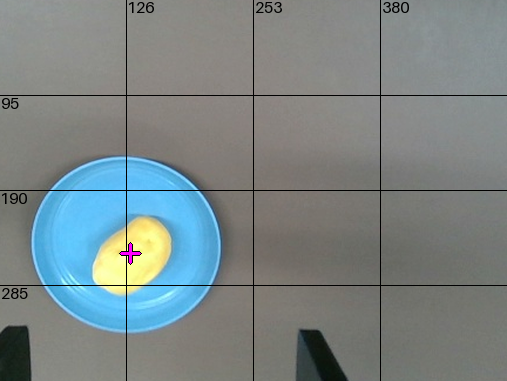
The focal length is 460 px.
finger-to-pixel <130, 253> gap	30 centimeters
